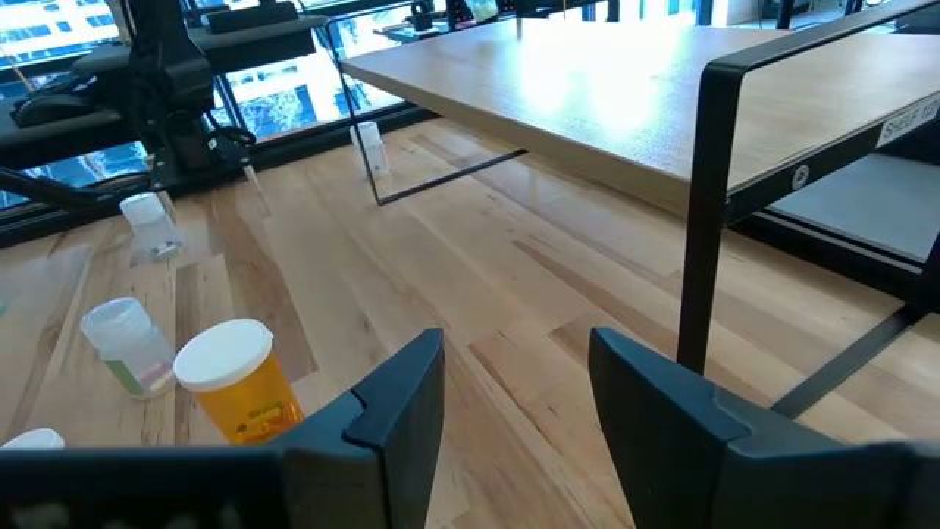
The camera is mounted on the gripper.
Is the orange bottle @ (235, 373) within a radius of 3 inches around the gripper fingertips?
Answer:
No.
